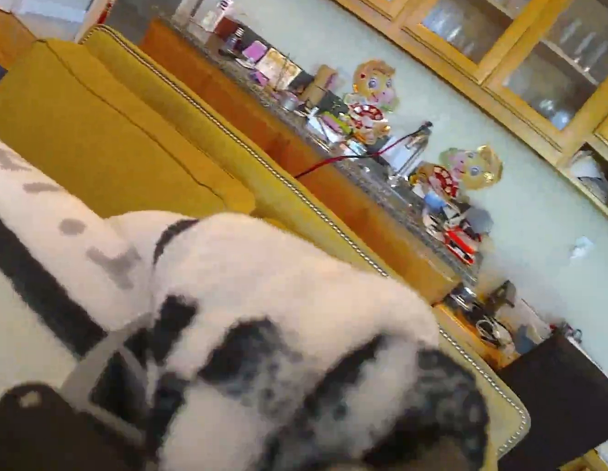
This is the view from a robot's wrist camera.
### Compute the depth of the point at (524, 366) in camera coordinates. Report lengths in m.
1.539 meters

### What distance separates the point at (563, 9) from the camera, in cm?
167.4 centimeters

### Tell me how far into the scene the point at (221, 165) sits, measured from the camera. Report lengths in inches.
39.1 inches

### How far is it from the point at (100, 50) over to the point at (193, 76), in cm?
84.5 centimeters

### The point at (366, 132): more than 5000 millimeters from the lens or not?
No

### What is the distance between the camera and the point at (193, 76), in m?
1.851 meters

